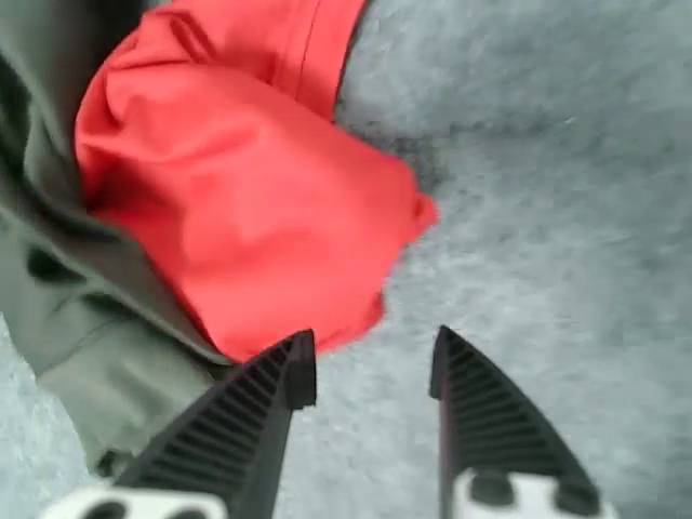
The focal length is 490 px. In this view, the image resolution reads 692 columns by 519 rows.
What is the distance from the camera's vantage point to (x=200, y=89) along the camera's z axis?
18.7 cm

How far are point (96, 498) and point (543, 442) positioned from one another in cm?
7.2

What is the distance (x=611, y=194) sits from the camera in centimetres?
18.8

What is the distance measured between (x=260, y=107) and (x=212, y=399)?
0.12m

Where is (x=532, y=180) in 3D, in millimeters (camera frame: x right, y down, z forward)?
(75, -29, 188)

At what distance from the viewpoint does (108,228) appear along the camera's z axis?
0.684ft

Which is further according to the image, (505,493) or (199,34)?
(199,34)

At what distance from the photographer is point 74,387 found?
21.2 cm

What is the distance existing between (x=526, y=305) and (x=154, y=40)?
0.596 feet

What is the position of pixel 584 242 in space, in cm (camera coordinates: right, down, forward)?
(9.7, -0.5, 19.4)

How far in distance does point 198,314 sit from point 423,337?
9.7cm

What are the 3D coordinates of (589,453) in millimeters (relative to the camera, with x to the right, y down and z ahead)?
(115, 91, 225)

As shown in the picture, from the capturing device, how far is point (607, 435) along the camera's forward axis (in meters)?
0.22

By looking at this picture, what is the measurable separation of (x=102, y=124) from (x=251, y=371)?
14.2cm

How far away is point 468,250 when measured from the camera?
0.20m

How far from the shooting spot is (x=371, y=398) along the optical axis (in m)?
0.23

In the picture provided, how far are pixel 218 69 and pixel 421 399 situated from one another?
163 millimetres

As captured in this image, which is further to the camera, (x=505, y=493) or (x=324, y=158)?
(x=324, y=158)

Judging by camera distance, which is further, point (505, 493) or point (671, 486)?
point (671, 486)

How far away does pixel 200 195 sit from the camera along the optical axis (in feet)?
0.66

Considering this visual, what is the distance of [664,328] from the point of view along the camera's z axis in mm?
204
